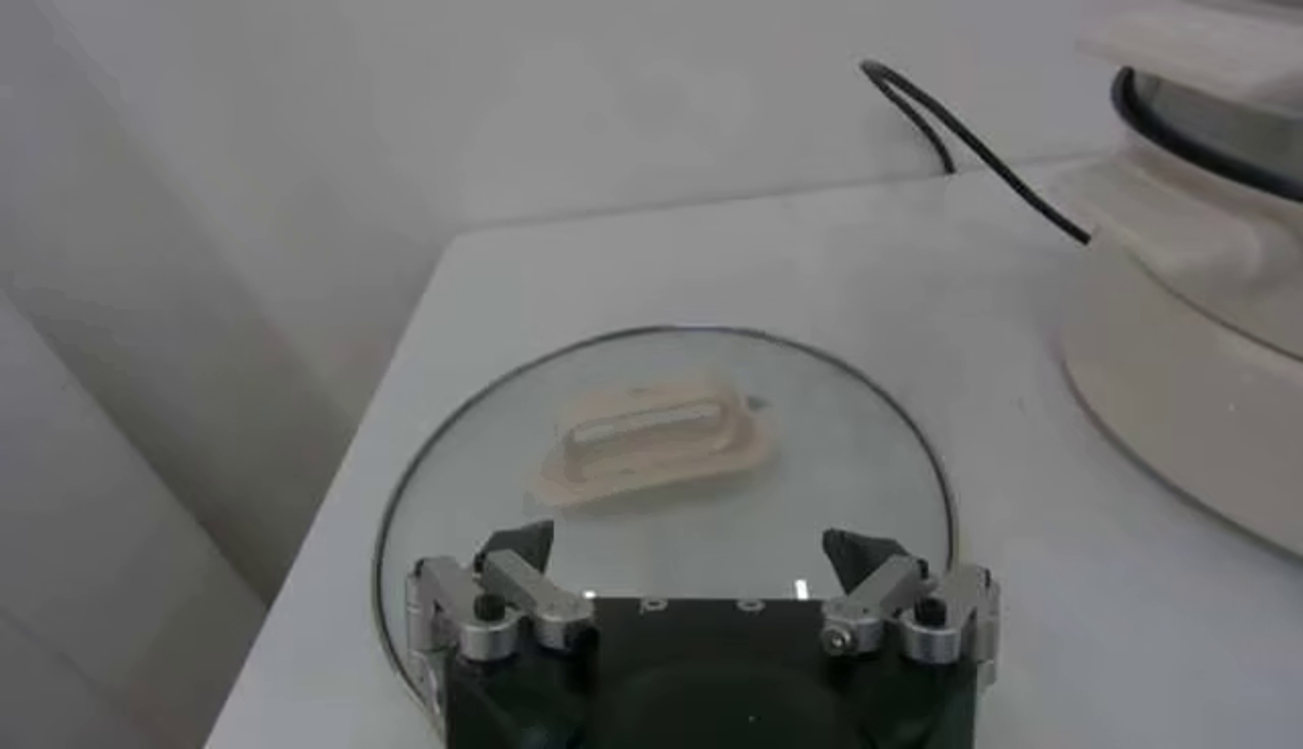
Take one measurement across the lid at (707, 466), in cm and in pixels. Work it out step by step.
Physical span ≈ 28.4 cm
Opposite edges: (386, 510), (921, 437)
Apparent span = √((921 - 386)² + (510 - 437)²) = 540 px
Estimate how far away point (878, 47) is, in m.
0.534
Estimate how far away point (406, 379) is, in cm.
45.0
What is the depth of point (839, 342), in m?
0.425
